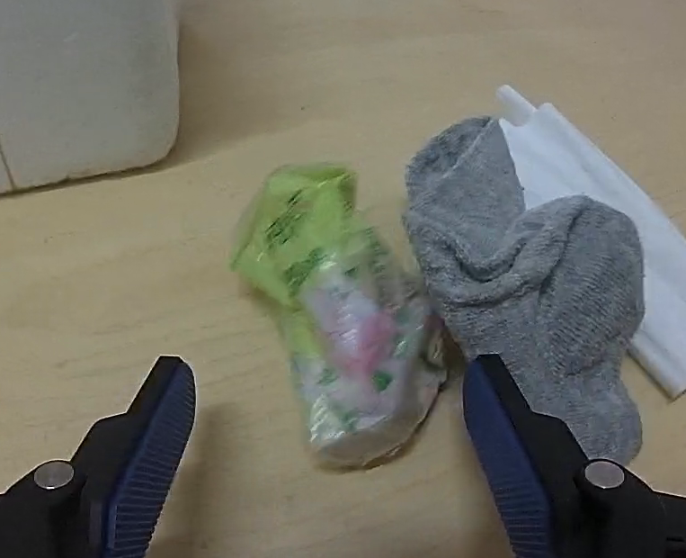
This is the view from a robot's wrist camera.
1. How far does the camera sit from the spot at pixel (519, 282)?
13.5 cm
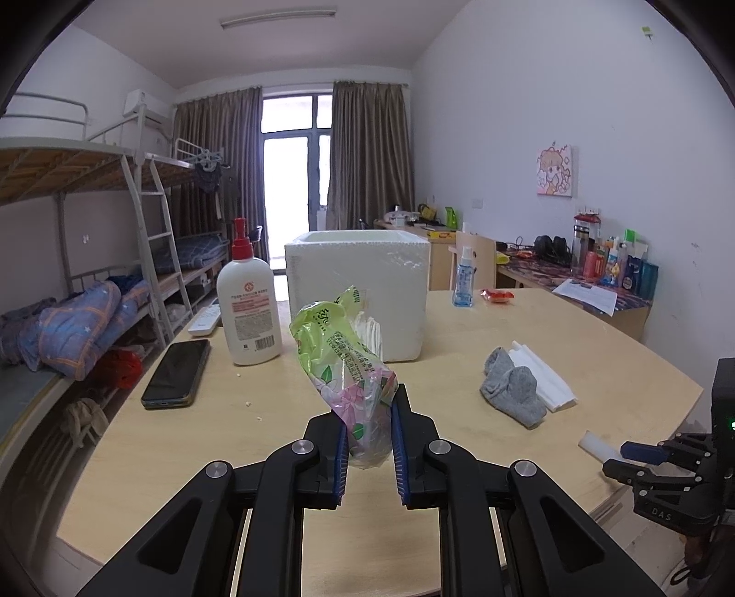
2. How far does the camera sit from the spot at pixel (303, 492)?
6.5 cm
